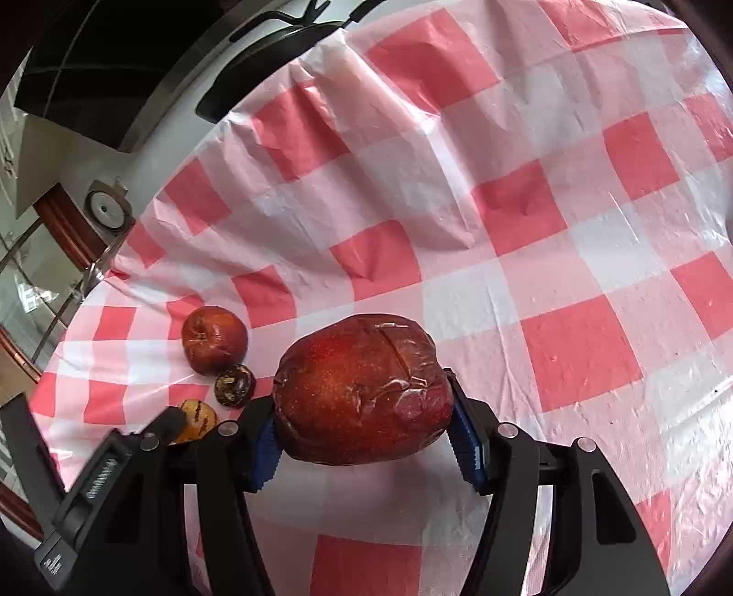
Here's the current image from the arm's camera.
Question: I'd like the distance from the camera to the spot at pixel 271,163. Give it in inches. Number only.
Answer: 6.2

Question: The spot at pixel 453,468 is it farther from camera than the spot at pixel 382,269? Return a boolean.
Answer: false

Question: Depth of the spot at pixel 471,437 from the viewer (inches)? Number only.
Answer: 2.9

